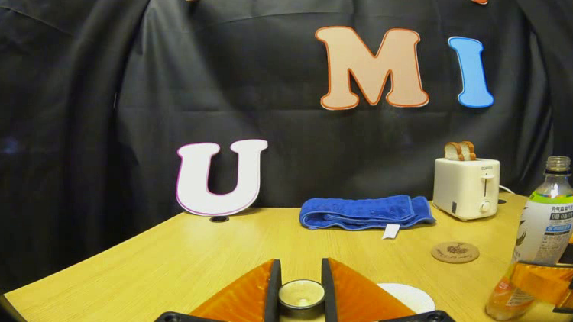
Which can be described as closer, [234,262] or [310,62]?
[234,262]

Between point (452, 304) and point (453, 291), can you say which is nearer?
point (452, 304)

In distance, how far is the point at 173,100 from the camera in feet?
2.870

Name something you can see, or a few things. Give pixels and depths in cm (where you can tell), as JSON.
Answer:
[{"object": "bottle", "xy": [545, 229]}, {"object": "round coaster", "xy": [454, 251], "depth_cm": 36.8}, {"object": "white toaster", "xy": [467, 186], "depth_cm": 52.3}, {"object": "wooden table", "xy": [157, 269], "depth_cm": 33.8}, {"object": "folded blue towel", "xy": [365, 210], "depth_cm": 64.6}]

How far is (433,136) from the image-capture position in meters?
0.780

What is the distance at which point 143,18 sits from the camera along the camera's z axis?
801 millimetres

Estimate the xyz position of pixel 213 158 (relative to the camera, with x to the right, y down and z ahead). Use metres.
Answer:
(-0.279, -0.010, 0.904)

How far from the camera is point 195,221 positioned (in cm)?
65.1

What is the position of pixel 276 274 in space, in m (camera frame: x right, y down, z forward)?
(-0.007, 0.076, 0.129)

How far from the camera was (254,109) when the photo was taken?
874 mm

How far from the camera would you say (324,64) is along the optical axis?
78.9 cm

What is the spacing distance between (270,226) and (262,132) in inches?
15.90

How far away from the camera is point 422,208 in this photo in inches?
26.19

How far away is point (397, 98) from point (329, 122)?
26.3cm

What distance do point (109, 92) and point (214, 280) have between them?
80.3 centimetres

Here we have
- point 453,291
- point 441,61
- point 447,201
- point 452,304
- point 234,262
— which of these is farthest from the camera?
point 441,61

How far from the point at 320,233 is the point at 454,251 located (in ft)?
1.056

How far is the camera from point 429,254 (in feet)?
1.265
